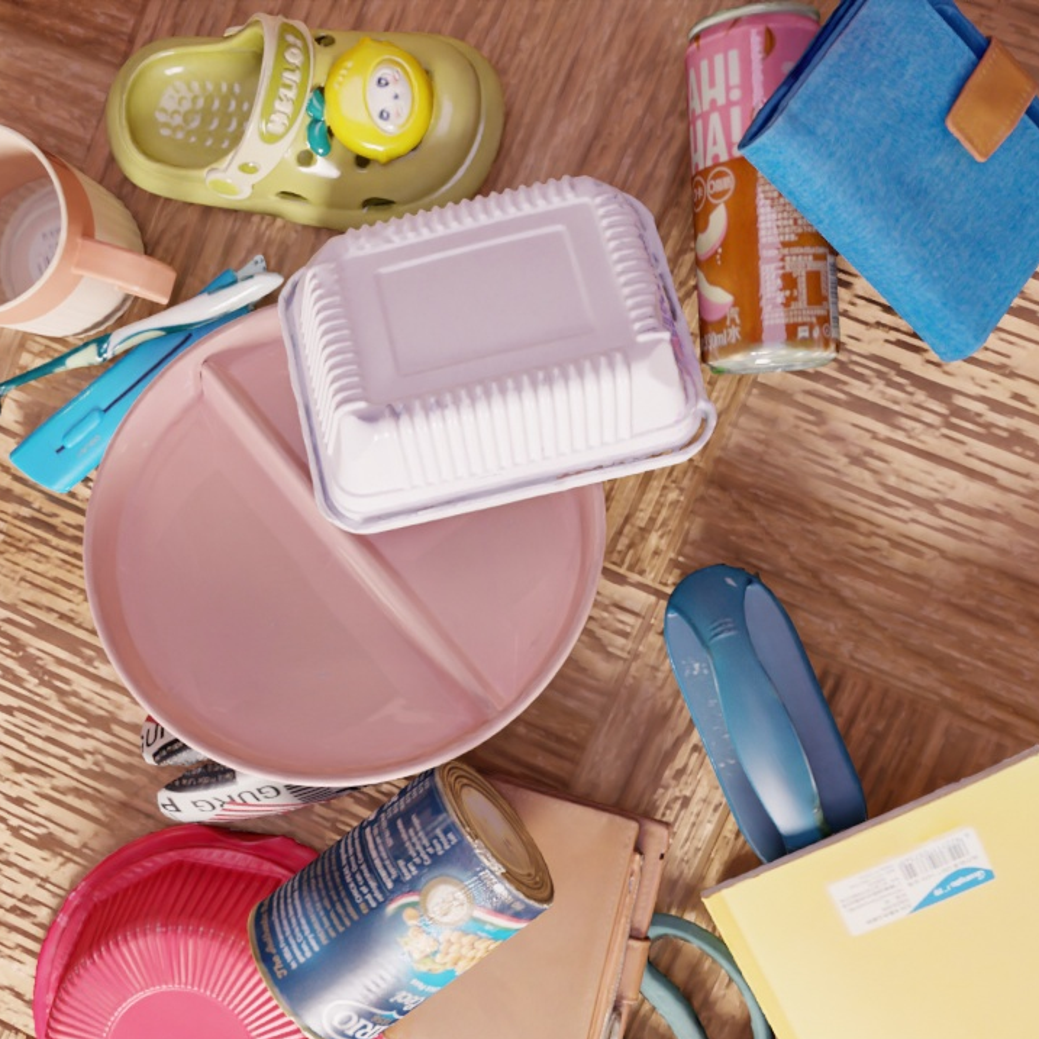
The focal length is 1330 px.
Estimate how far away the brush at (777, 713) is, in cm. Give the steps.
Edge pixels: (699, 569), (815, 842)
Real size across the view ≈ 12.6 cm
Size in the image = sqrt((815 - 699)^2 + (842 - 569)^2) = 297 px
Depth = focal length * real size / size in the image = 1330 * 12.6 / 297 = 56.4 cm
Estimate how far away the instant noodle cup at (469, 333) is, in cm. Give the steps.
Edge pixels: (292, 394), (679, 303)
Real size across the view ≈ 16.8 cm
Size in the image = sqrt((679 - 292)^2 + (394 - 303)^2) = 398 px
Depth = focal length * real size / size in the image = 1330 * 16.8 / 398 = 56.1 cm
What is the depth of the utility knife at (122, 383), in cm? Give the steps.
Edge pixels: (31, 481), (259, 256)
Real size across the view ≈ 15.5 cm
Size in the image = sqrt((259 - 31)^2 + (481 - 256)^2) = 320 px
Depth = focal length * real size / size in the image = 1330 * 15.5 / 320 = 64.4 cm
